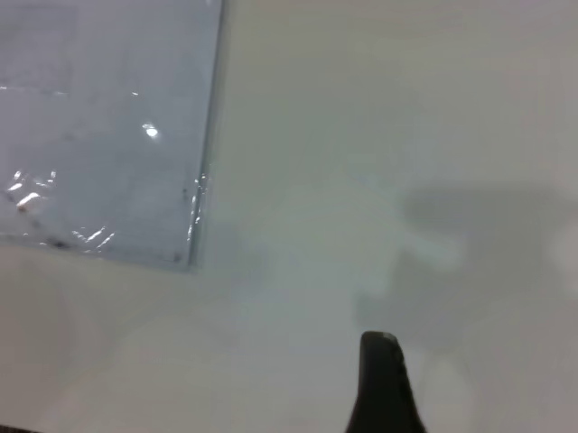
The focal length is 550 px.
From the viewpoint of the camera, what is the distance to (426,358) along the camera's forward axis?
369 millimetres

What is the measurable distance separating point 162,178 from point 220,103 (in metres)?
0.069

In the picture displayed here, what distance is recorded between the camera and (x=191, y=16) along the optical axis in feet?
1.310

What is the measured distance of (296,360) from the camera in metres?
0.381

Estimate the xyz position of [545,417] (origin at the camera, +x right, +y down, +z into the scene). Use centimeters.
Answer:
(16.9, 12.7, 35.8)

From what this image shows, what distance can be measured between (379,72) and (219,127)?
11.8 centimetres

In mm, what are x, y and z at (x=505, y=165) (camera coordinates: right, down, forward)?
(146, -37, 365)

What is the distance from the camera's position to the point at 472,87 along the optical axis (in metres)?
0.369

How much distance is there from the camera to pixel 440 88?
37.2 centimetres

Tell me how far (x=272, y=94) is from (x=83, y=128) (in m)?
0.142

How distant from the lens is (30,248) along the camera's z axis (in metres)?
0.411

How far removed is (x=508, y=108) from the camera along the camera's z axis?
1.200 feet

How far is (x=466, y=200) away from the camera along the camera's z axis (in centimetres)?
36.8

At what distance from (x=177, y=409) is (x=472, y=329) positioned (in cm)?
21.1

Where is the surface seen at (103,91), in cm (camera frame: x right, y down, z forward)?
(-13.3, -9.5, 40.6)

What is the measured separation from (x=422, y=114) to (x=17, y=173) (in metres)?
0.298

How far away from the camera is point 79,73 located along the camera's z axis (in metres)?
0.410

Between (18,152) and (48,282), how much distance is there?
10.1 cm
